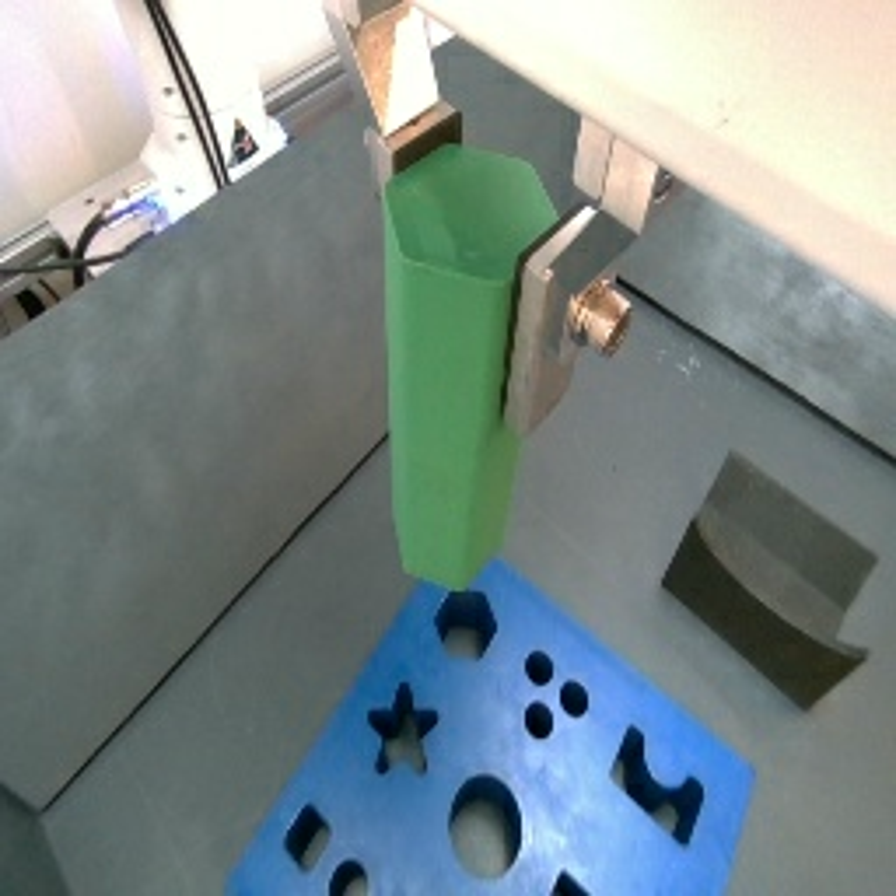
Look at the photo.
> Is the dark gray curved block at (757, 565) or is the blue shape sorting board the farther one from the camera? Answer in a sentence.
The more distant is the dark gray curved block.
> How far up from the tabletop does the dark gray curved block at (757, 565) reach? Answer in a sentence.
It stands 6.4 cm high.
